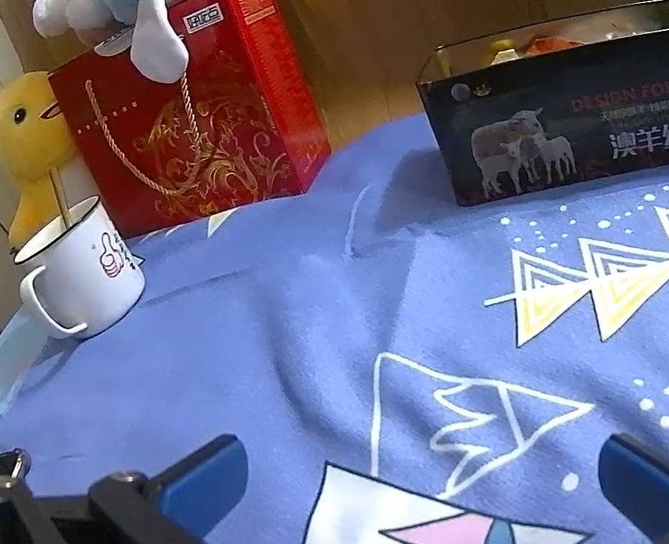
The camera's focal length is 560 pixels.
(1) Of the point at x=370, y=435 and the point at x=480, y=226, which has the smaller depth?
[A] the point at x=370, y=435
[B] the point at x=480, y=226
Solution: A
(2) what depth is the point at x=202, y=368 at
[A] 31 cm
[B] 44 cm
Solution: A
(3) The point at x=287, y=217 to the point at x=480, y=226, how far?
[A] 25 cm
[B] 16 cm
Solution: B
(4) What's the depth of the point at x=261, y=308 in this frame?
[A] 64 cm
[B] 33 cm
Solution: B
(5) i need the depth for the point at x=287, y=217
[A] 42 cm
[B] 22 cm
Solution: A
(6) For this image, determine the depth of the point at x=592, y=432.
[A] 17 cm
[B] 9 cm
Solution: A
